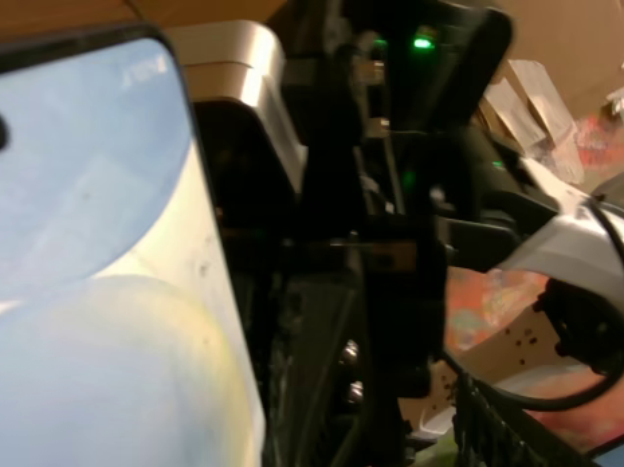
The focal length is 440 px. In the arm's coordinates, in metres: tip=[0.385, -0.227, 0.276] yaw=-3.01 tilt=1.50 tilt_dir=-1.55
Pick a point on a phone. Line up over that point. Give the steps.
Phone: at (50, 270)
Going straight down, the gripper lands at: (269, 421)
Error right in the image: about -0.061 m
Error up in the image: about -0.027 m, after correcting for the viewing angle (in raw pixels, the point is above the landing spot)
Image right, in the arm's axes = (cos(yaw), sin(yaw)) = (cos(-3.01), sin(-3.01)) = (-0.991, -0.131)
Image up, in the arm's axes = (-sin(yaw), cos(yaw)) = (0.131, -0.991)
Move = error right * image right + error up * image up = -0.061 * (-0.991, -0.131) + (-0.027) * (0.131, -0.991) = (0.057, 0.035) m
New position = tip + move = (0.385, -0.227) + (0.057, 0.035) = (0.442, -0.192) m
Length of the move = sqrt(0.057^2 + 0.035^2) = 0.067 m
Lined up to begin with (within 0.02 m)? 0.067 >= 0.02, so no
